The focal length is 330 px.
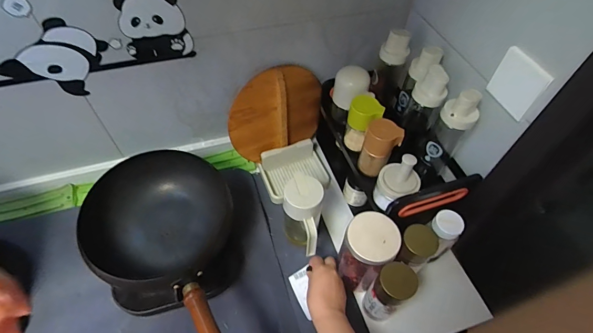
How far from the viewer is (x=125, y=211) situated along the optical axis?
683 millimetres

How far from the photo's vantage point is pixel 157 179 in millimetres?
712

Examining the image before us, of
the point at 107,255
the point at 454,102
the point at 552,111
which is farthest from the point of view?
the point at 107,255

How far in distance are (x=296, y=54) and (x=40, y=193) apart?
0.709m

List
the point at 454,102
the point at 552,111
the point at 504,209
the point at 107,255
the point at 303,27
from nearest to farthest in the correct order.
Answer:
the point at 552,111 < the point at 454,102 < the point at 107,255 < the point at 303,27 < the point at 504,209

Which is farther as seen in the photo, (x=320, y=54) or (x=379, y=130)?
(x=320, y=54)

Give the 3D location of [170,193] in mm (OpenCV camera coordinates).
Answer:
(-276, 58, 723)

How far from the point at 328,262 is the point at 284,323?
0.512 ft

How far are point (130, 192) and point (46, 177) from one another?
0.985 feet

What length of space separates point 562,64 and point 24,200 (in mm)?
1115

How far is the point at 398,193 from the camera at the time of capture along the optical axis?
602 mm

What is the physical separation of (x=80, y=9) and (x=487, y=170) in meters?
1.369

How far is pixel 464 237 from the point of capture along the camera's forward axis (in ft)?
2.294

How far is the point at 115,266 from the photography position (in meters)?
0.643

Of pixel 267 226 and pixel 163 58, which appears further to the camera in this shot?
pixel 267 226

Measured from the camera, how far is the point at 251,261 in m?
0.731

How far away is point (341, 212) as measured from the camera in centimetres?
82.8

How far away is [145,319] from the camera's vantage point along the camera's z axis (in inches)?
25.74

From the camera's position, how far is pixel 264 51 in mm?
723

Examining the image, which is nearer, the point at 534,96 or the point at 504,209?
the point at 534,96

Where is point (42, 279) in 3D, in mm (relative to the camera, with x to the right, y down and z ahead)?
(-533, 237, 693)

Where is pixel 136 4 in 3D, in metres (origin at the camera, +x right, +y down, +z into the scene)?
(-0.279, -0.283, 0.579)

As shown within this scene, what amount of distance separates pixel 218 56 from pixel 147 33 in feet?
0.459
